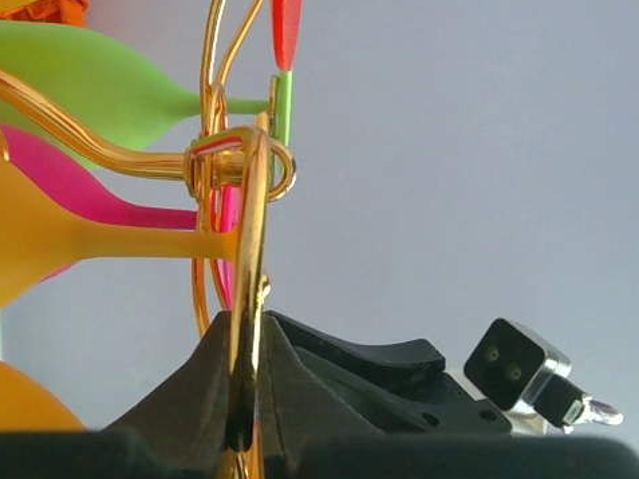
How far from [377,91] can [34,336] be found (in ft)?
1.84

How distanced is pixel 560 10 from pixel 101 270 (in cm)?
63.9

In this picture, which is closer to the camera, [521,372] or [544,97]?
[521,372]

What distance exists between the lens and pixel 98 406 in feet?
2.59

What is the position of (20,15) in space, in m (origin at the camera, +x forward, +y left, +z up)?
(0.579, 0.316, 0.238)

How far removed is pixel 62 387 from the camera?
0.78 meters

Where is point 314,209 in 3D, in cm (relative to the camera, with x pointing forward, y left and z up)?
(72.6, 0.9, 3.7)

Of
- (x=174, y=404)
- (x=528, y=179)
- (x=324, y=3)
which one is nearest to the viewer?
(x=174, y=404)

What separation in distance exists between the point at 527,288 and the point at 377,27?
0.37m

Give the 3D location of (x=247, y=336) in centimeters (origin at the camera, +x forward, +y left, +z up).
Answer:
(11.9, 1.5, -2.0)

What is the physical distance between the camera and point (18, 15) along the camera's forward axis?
1.894 ft

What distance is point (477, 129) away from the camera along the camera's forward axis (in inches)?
27.87

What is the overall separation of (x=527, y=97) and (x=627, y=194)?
0.17 m

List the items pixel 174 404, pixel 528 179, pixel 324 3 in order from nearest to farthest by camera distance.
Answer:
pixel 174 404 → pixel 324 3 → pixel 528 179

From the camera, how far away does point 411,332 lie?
762 millimetres

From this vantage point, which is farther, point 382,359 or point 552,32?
point 552,32

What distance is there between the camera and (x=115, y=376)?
2.551 ft

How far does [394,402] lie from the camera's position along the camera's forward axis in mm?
267

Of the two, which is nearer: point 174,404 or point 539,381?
point 174,404

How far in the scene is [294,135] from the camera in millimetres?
705

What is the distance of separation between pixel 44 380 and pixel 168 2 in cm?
53.5

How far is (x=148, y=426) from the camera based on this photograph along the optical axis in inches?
2.95
